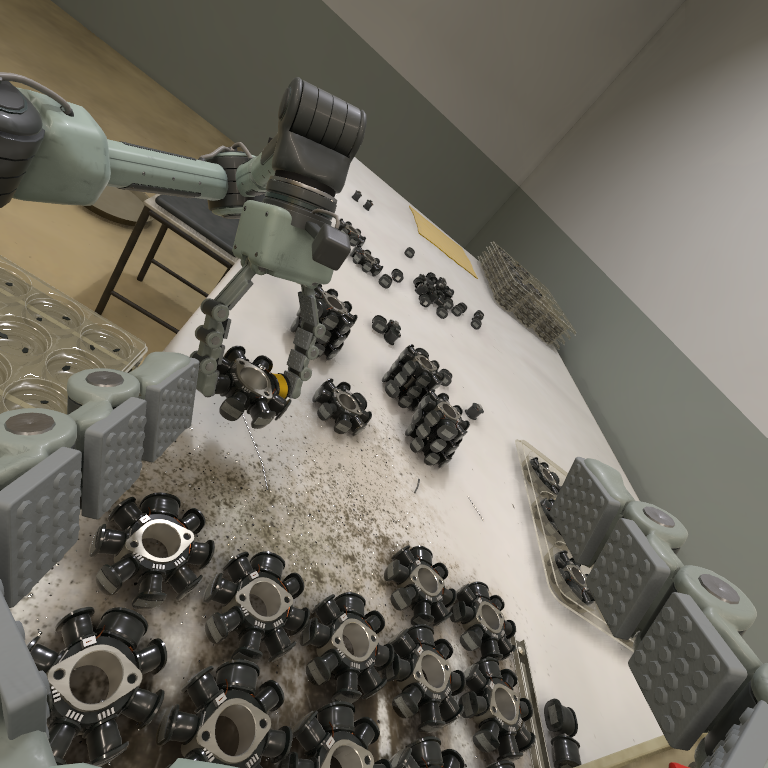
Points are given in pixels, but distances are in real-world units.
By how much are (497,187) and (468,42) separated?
0.970m

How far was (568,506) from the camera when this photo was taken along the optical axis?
14.5 cm

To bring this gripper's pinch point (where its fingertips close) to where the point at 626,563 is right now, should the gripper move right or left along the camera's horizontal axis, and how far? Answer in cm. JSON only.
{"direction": "right", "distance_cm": 5.8}

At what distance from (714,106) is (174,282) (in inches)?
98.79

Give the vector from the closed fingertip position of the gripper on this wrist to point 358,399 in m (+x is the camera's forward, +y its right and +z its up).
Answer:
(0.554, -0.037, -0.005)

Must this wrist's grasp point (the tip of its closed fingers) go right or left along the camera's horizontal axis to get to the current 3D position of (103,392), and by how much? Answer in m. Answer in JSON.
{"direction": "left", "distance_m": 0.063}

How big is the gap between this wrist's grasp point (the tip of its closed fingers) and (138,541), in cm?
30.0

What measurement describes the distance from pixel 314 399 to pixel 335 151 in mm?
336

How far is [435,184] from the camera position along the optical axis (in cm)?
373.4

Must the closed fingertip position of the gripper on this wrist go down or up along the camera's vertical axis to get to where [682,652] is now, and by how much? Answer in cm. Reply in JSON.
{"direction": "down", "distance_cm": 3.5}

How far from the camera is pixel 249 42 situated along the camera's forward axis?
3265mm

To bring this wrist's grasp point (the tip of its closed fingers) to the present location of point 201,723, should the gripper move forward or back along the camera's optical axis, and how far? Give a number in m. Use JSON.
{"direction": "forward", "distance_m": 0.161}

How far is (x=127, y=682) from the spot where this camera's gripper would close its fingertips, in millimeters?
276

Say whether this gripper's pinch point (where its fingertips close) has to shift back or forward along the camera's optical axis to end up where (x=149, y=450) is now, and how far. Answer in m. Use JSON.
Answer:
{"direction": "back", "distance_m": 0.024}

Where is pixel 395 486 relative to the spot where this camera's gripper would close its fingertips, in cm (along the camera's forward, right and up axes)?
(51.3, 1.6, -12.4)

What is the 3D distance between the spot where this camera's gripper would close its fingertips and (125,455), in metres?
0.071

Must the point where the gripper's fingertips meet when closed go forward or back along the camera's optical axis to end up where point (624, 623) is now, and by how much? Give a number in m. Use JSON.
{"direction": "back", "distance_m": 0.038}

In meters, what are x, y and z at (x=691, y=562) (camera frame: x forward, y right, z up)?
(1.201, 0.767, -0.445)

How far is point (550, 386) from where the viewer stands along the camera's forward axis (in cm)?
158.1

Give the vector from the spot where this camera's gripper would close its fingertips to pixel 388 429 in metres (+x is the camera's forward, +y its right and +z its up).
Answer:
(0.601, 0.007, -0.054)
